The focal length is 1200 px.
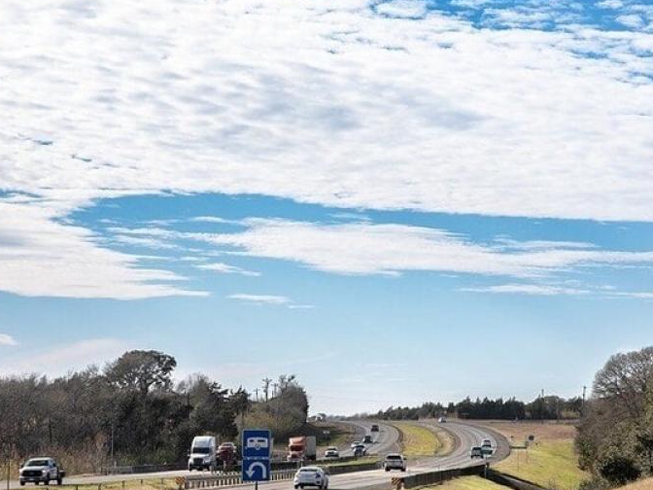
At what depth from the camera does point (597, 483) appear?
73864mm

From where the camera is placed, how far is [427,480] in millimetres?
79473

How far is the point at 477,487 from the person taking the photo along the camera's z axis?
77.9 metres

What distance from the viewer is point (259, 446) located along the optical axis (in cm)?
3206

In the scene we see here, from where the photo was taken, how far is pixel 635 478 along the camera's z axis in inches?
2729
